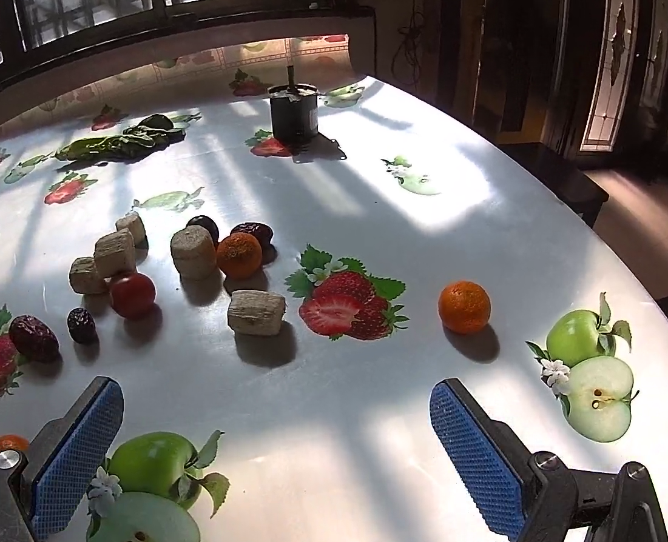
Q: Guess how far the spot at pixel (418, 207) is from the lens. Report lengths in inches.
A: 12.7 inches
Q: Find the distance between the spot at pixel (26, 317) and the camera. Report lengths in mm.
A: 190 millimetres
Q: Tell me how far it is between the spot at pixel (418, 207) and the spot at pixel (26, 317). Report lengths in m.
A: 0.326 metres
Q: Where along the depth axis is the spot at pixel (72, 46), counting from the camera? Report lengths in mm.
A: 939 millimetres
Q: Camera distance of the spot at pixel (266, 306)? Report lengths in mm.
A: 206 millimetres
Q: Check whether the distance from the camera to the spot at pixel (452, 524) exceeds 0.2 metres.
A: No
